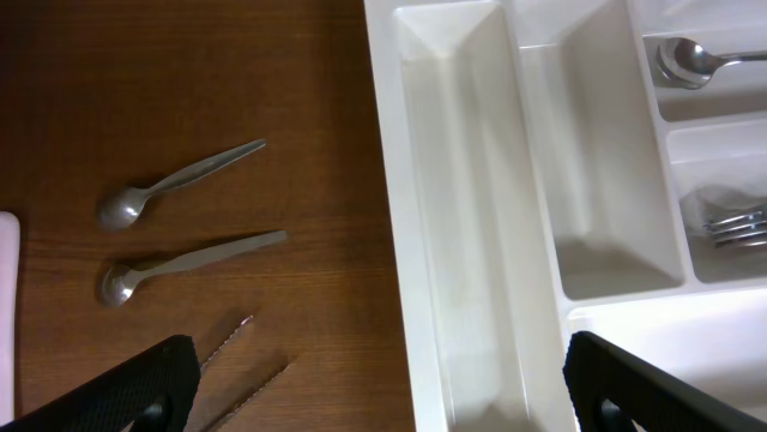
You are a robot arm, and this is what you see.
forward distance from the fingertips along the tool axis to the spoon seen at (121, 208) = 17.3 centimeters
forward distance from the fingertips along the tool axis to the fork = 17.9 centimeters
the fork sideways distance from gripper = right 25.7 centimeters
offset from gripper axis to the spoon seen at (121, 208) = left 18.3 centimeters and down 4.1 centimeters
